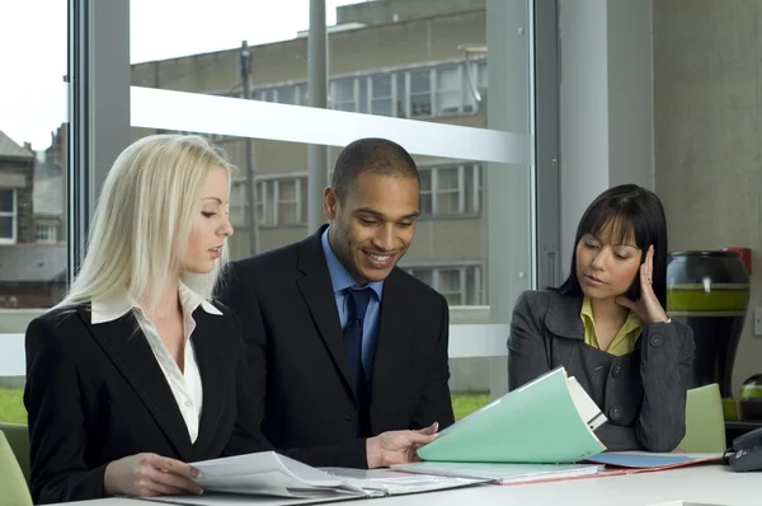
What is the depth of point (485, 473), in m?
2.020
